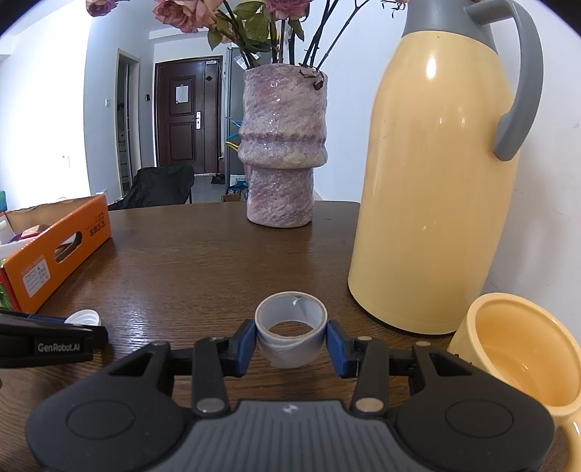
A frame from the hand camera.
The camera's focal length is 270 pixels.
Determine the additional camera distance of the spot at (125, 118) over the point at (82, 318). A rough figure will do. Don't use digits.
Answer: two hundred sixty-nine centimetres
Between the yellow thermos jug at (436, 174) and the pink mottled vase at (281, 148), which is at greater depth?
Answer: the pink mottled vase
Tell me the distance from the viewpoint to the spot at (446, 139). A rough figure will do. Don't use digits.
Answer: fifteen centimetres
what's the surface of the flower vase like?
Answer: it has a mottled, stone-like look with uneven pinkish-grey patches.
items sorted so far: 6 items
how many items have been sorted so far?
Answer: 6 items
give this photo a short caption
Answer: gripper holding a white ring over a table
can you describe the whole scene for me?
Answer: a black gripper is holding a white ring-shaped object over a dark wooden table. a yellow jug with a grey handle, a yellow cup, a vase of flowers and an orange box are around it. behind the table there are pale walls and a dark brown door.
